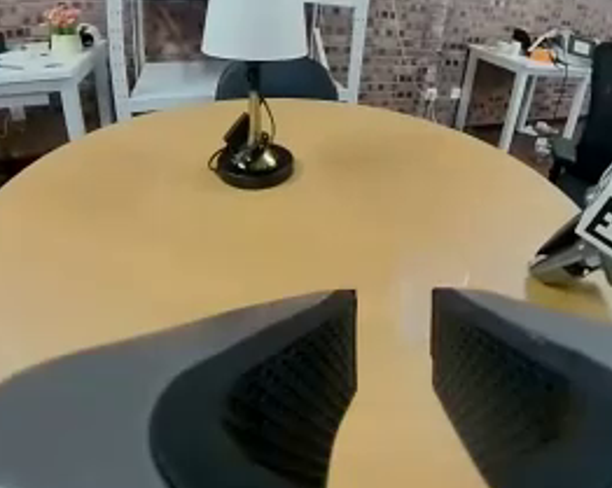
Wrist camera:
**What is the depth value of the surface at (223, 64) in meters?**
1.665 m.

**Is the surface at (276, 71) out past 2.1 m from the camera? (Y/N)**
N.

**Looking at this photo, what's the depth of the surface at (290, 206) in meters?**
0.552 m.

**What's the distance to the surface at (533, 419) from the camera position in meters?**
0.080 m.

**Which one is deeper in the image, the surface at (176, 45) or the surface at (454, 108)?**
The surface at (454, 108).

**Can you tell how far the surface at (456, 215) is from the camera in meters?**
0.529 m.

